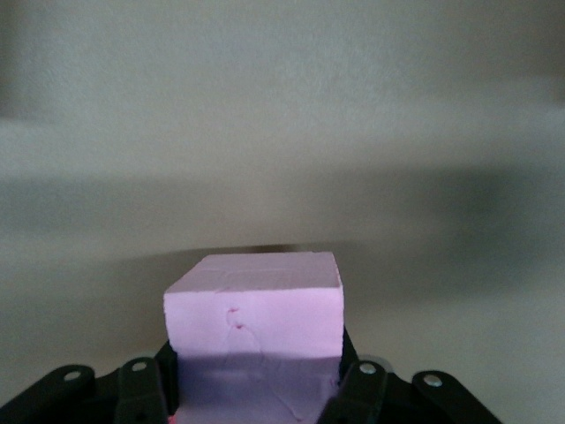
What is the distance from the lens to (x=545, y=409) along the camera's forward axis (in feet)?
0.892

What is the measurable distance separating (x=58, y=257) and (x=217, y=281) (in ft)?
0.425

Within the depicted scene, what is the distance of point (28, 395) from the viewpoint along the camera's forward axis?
0.099 meters

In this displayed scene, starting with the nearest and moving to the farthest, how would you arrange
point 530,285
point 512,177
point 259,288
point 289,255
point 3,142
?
point 259,288, point 289,255, point 3,142, point 512,177, point 530,285

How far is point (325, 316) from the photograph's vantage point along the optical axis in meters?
0.108

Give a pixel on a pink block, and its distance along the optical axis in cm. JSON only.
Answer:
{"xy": [253, 305], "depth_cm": 10.9}

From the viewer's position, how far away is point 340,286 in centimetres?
10.9

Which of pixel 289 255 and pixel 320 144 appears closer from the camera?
pixel 289 255

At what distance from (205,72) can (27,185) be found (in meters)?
0.113

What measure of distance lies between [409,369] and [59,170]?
0.851ft

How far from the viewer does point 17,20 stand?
165 millimetres

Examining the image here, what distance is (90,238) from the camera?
0.193 metres

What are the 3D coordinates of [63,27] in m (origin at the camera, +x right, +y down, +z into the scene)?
(-0.110, -0.093, 0.168)

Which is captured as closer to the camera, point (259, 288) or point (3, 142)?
point (259, 288)

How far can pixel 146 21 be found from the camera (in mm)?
173

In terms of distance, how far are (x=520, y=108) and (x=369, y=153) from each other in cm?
10.1

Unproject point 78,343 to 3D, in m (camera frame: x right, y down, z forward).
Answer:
(-0.126, 0.078, 0.207)

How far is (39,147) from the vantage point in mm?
179
